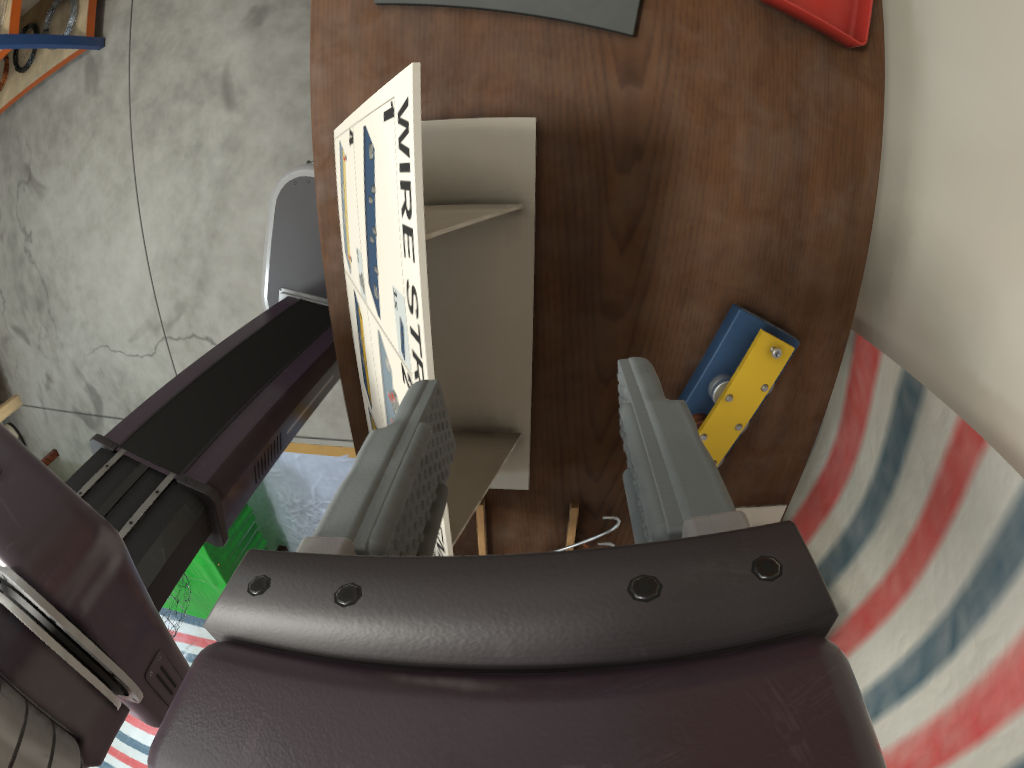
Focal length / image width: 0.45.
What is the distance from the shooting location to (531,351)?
1.561 feet

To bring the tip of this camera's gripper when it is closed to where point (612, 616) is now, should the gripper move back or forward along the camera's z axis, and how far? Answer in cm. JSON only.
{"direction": "back", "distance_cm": 10.0}

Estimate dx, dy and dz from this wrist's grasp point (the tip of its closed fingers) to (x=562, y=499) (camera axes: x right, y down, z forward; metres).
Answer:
(0.057, 0.140, 0.419)

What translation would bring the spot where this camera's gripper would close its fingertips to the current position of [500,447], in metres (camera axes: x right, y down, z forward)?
(-0.019, 0.062, 0.346)

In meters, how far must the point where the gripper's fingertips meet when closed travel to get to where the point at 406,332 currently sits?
0.094

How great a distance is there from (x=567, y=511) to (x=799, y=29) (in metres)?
0.626

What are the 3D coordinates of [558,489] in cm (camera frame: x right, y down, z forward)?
(5.8, 13.2, 56.5)

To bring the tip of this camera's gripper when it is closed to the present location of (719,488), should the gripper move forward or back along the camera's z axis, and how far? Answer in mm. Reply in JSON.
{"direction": "back", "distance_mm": 70}

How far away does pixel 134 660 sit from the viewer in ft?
0.670

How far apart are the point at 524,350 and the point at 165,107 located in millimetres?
1521

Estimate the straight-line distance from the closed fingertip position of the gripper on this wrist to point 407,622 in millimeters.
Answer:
102

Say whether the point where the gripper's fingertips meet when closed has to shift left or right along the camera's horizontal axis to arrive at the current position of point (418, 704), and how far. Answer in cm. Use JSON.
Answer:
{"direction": "left", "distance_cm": 1.8}

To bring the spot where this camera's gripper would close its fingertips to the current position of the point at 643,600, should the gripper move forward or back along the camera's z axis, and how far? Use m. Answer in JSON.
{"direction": "back", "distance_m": 0.099}

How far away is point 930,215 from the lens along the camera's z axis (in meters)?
0.355

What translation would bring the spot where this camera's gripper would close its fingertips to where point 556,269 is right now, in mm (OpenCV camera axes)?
(36, -118, 283)

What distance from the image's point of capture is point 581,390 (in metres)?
0.497

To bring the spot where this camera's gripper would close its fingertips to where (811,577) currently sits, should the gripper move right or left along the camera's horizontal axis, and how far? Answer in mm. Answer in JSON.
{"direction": "right", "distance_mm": 34}

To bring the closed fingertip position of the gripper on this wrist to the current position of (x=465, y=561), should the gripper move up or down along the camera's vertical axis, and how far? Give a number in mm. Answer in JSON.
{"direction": "down", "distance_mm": 19}

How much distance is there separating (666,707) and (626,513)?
22.54 inches

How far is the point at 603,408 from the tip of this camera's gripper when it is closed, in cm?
36.6
